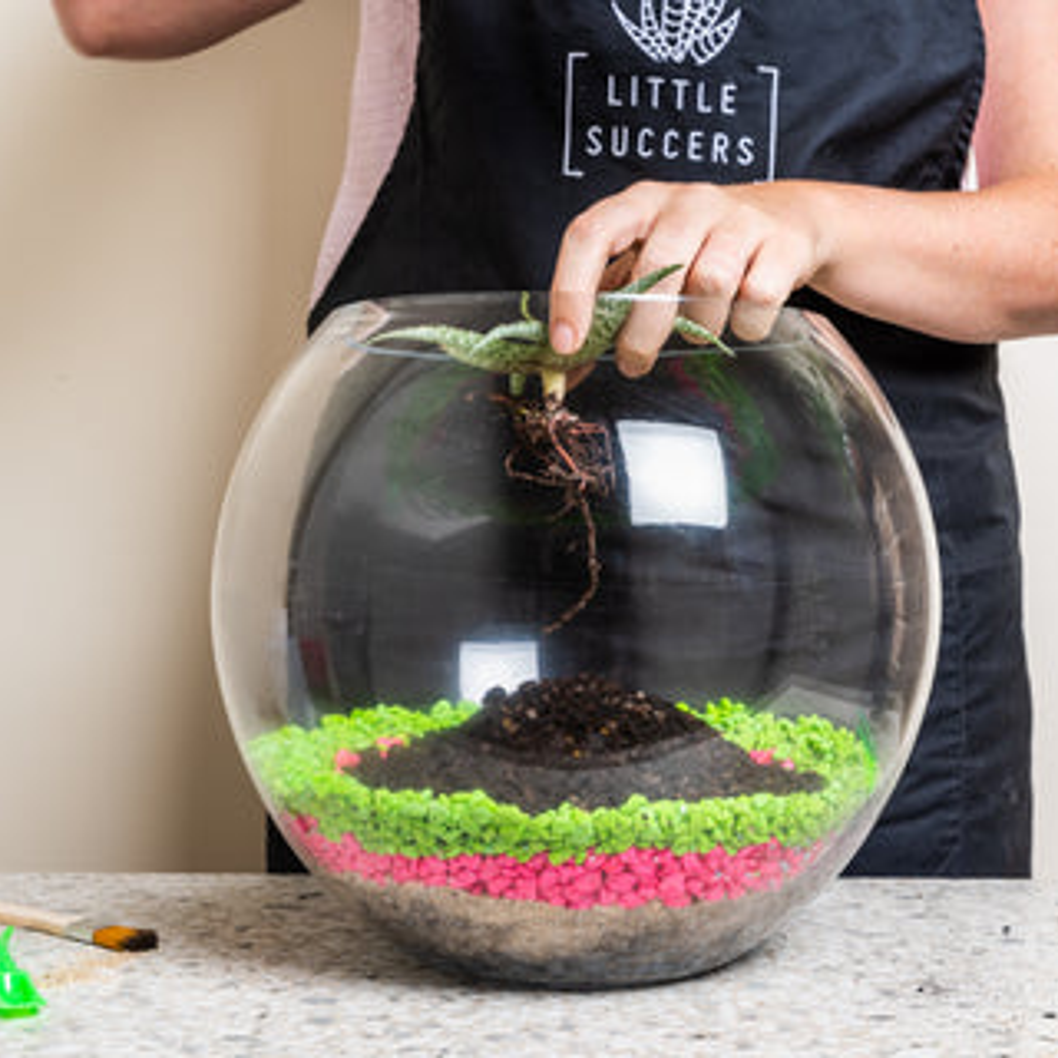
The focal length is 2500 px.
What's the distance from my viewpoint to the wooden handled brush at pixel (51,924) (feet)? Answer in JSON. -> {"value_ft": 3.7}
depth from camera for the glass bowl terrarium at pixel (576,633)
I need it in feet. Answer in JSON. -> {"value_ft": 3.2}
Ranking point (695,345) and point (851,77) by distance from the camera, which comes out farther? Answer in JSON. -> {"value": "point (851,77)"}
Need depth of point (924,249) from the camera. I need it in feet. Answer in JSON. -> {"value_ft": 4.4}
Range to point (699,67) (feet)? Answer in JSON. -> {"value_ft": 4.7}
